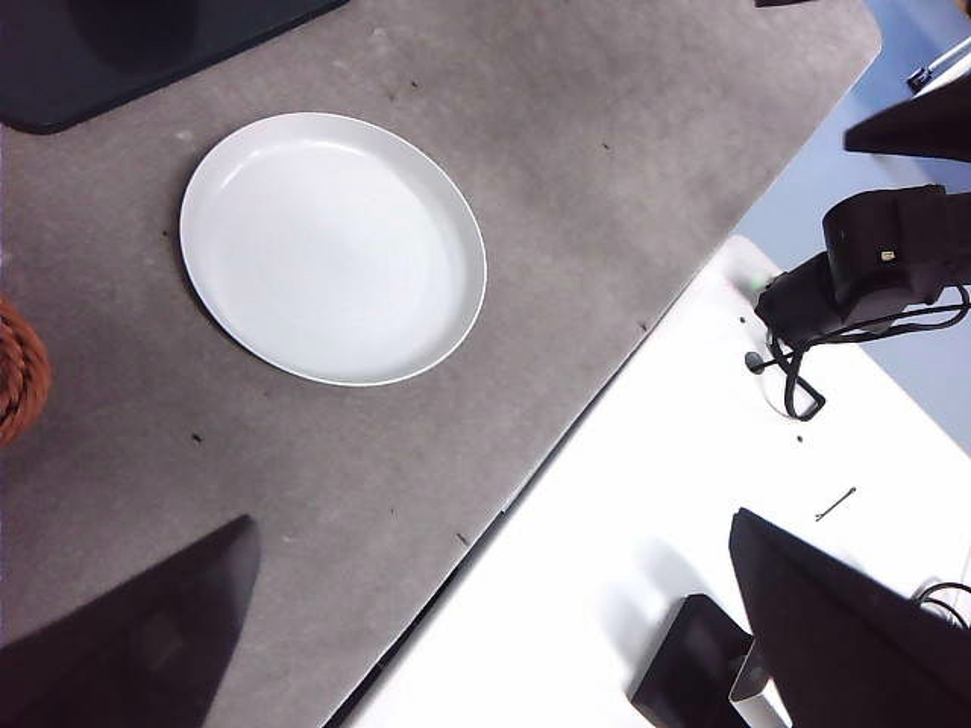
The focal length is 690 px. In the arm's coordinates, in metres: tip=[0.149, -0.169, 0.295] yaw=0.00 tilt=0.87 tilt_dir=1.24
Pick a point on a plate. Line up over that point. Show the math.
Plate: at (336, 251)
Going straight down, the gripper lands at: (310, 643)
Offset right in the picture ≈ -0.012 m, ignoring height (the point only appears right of the landing spot because of the viewpoint)
Offset up in the picture ≈ 0.228 m
Picture right, in the arm's axes = (cos(yaw), sin(yaw)) = (cos(0.00), sin(0.00)) = (1.000, 0.000)
Picture up, in the arm's axes = (-sin(yaw), cos(yaw)) = (0.000, 1.000)
Move = offset right × picture right + offset up × picture up = -0.012 × (1.000, 0.000) + 0.228 × (0.000, 1.000) = (-0.012, 0.228) m
New position = tip + move = (0.149, -0.169) + (-0.012, 0.228) = (0.137, 0.059) m
Length of the move = √((-0.012)² + 0.228²) = 0.228 m
Lined up already (within 0.02 m)? 0.228 ≥ 0.02, so no
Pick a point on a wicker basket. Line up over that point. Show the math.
Wicker basket: at (25, 367)
Going straight down, the gripper lands at: (310, 643)
Offset right in the picture ≈ -0.139 m
Offset up in the picture ≈ 0.101 m
Picture right, in the arm's axes = (cos(yaw), sin(yaw)) = (cos(0.00), sin(0.00)) = (1.000, 0.000)
Picture up, in the arm's axes = (-sin(yaw), cos(yaw)) = (0.000, 1.000)
Move = offset right × picture right + offset up × picture up = -0.139 × (1.000, 0.000) + 0.101 × (0.000, 1.000) = (-0.139, 0.101) m
New position = tip + move = (0.149, -0.169) + (-0.139, 0.101) = (0.010, -0.068) m
Length of the move = √((-0.139)² + 0.101²) = 0.172 m
Lined up already (within 0.02 m)? 0.172 ≥ 0.02, so no
